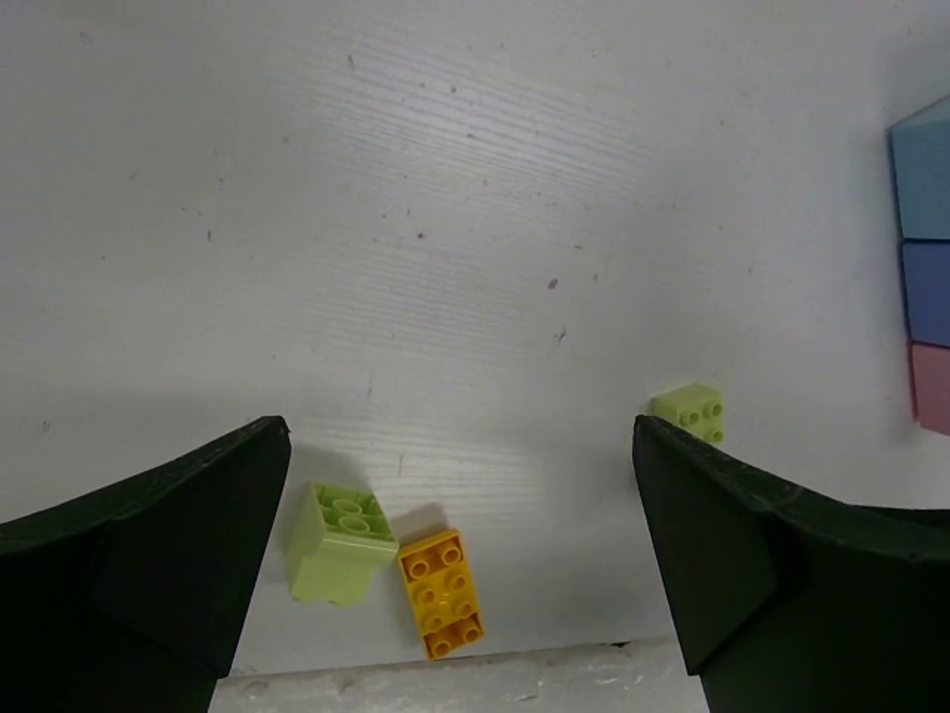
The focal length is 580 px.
> I need the approach-axis distance from the fingertips to the lime brick @ [342, 538]. [cm]
0.8 cm
> Looking at the image, is the orange brick @ [441, 591] situated on the gripper's left or right?
Left
> Where does the lime brick @ [342, 538] sit, left or right, with respect to the gripper?
Left
> What's the remaining forward stroke to the orange brick @ [441, 591]? [cm]
0.9 cm
